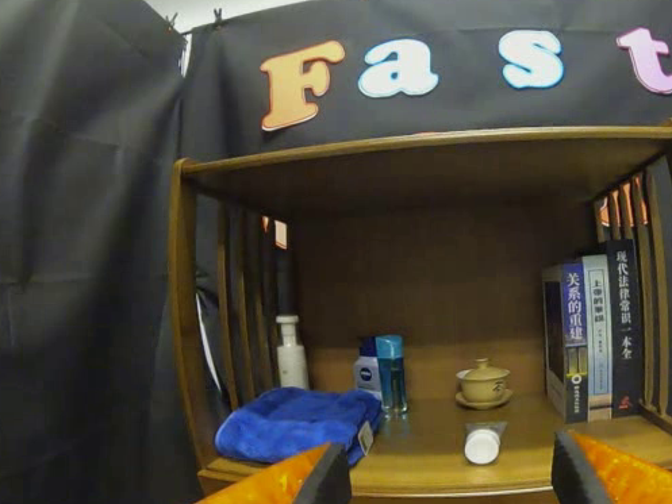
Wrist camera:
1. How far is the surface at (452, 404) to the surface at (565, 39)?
1.310 m.
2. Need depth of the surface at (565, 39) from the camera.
1.150 m.
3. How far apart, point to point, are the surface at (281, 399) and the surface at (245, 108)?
1.201 m.
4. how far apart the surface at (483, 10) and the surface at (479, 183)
1.087 m.
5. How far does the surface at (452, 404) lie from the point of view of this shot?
0.713 m.
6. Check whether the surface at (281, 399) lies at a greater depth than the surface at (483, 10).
No.
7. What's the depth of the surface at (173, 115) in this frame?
1.455 m.
